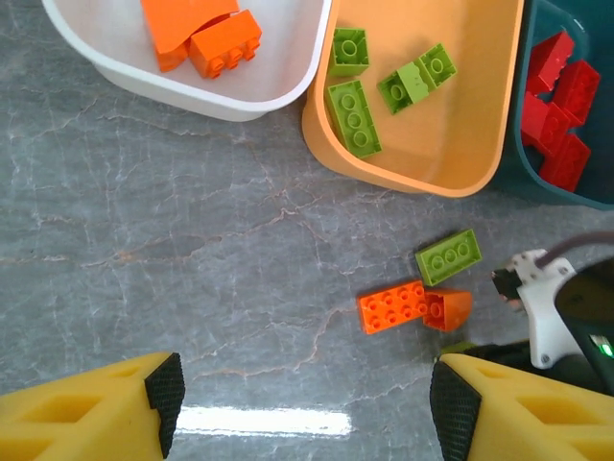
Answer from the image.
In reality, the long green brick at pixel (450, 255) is 4 cm wide.
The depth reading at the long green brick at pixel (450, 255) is 35 cm.
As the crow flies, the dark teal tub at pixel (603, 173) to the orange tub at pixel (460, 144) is 17 cm.
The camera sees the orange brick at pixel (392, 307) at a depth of 33 cm.
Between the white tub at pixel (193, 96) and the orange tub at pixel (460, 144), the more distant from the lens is the orange tub.
